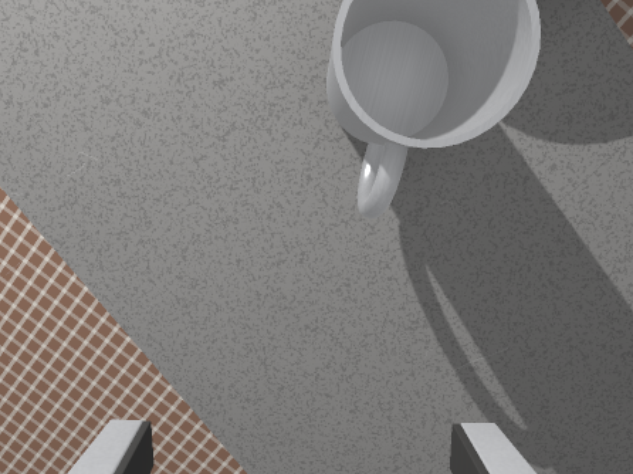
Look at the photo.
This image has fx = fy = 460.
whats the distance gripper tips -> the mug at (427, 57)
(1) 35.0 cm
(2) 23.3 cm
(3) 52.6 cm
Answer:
2
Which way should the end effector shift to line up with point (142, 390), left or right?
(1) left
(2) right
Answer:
1
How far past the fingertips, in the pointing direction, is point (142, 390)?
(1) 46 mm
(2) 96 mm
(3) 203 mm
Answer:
3
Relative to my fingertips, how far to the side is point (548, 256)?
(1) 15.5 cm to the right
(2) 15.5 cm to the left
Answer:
1
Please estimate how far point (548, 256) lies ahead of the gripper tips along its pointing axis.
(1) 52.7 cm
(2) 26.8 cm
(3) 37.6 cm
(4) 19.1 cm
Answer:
4
